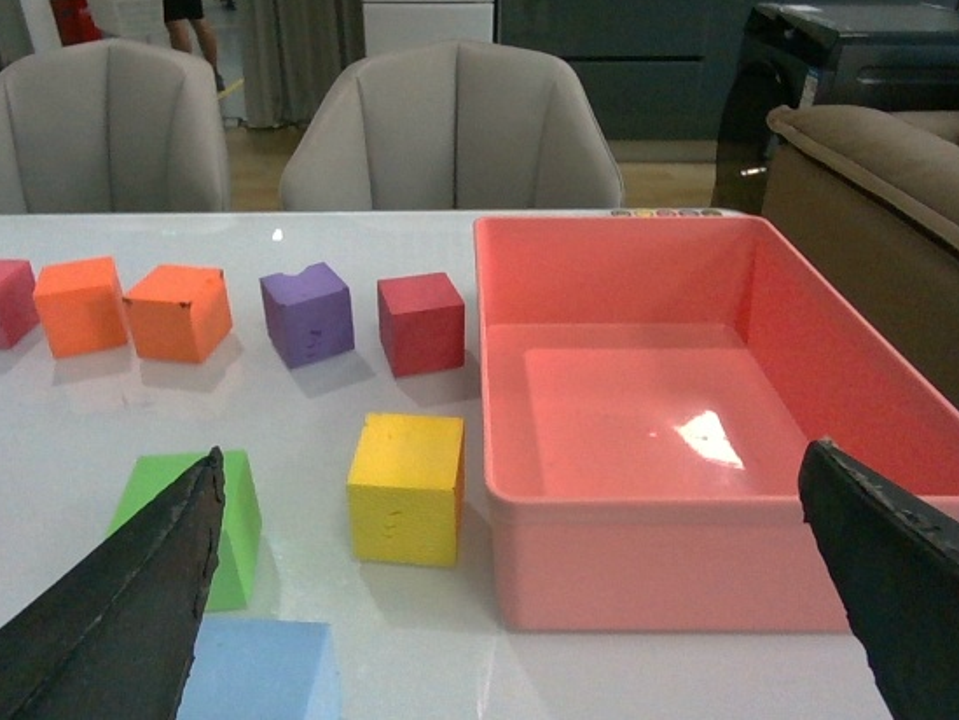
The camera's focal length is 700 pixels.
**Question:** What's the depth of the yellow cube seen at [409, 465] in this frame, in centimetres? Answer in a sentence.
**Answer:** Seen from the camera, the yellow cube seen at [409, 465] lies at a depth of 38.6 centimetres.

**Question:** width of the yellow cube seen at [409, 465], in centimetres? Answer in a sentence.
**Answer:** The width across the yellow cube seen at [409, 465] works out to 6.1 centimetres.

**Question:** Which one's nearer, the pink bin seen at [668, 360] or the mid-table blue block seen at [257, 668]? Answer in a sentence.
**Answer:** In the depth comparison of the pink bin seen at [668, 360] and the mid-table blue block seen at [257, 668], the closer one is the mid-table blue block.

